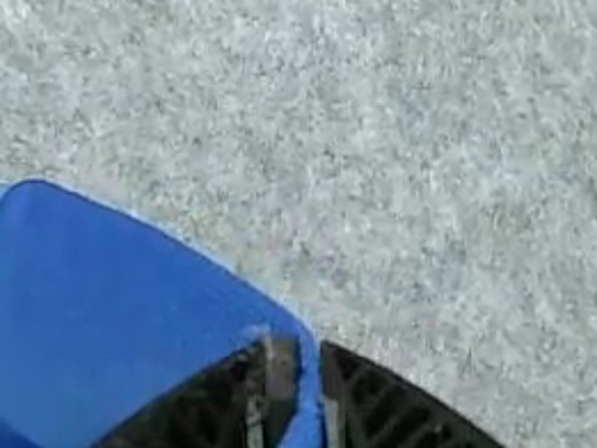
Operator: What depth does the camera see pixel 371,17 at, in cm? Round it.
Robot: 35 centimetres
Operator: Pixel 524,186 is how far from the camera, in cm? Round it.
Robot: 35 centimetres
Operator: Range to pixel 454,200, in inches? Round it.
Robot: 13 inches
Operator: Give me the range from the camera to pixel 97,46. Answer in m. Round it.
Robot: 0.31 metres
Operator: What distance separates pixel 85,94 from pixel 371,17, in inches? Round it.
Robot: 4 inches
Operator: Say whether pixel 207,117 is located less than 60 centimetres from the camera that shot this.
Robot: yes
